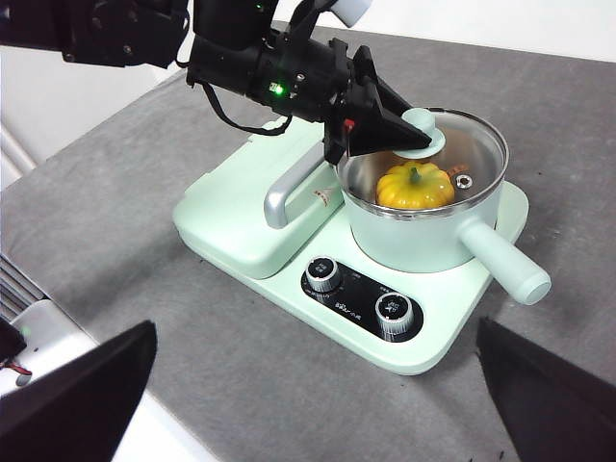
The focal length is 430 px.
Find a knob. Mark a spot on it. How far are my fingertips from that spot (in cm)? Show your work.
Where the fingertips would meet: pixel (319, 333), depth ≈ 12.3 cm
Knob: pixel (395, 307), depth ≈ 39.4 cm
Forward = object depth − fingertip depth = 39.4 − 12.3 = 27.1 cm
Right of the fingertips ≈ 7.1 cm
Down from the fingertips ≈ 4.1 cm
Distance = √(forward² + right² + down²) = √(27.1² + 7.1² + 4.1²) = 28.3 cm
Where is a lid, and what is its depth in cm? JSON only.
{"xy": [474, 156], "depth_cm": 42.4}
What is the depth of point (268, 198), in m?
0.456
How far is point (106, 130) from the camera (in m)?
0.880
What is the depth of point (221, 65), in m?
0.328
